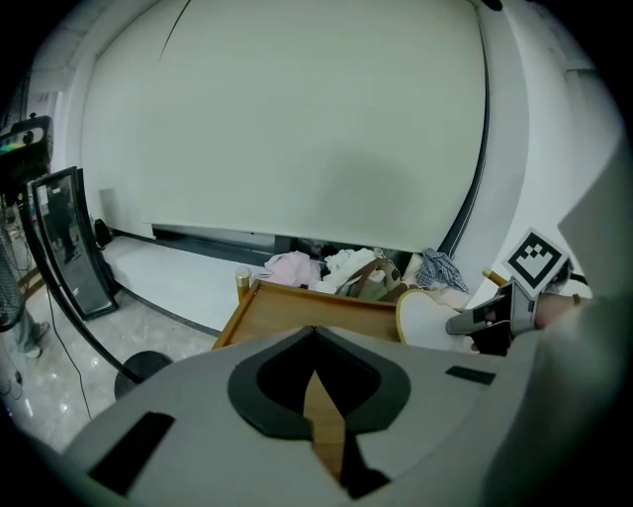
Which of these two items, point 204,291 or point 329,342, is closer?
point 329,342

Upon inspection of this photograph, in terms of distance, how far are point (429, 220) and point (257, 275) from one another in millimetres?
897

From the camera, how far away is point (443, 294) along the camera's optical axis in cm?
52.5

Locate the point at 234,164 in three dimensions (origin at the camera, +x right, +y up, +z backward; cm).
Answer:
(-30.5, 35.2, -49.3)

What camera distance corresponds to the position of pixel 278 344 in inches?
3.07

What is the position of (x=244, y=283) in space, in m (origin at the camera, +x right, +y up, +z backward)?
(-0.121, -0.052, -0.249)

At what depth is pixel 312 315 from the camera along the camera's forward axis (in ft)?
0.835

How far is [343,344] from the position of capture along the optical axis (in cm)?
7.7

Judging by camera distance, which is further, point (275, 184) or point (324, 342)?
point (275, 184)

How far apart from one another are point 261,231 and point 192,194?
0.368 meters

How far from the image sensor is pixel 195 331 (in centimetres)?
71.8

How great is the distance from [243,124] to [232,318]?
2.101 ft

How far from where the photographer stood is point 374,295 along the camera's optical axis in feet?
1.719

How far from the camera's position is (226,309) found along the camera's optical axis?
2.139 feet

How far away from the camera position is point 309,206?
588 mm

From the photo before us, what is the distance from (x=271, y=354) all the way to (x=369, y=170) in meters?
0.635

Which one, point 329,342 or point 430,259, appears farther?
point 430,259

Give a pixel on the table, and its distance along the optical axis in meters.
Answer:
[297,312], 0.255 meters
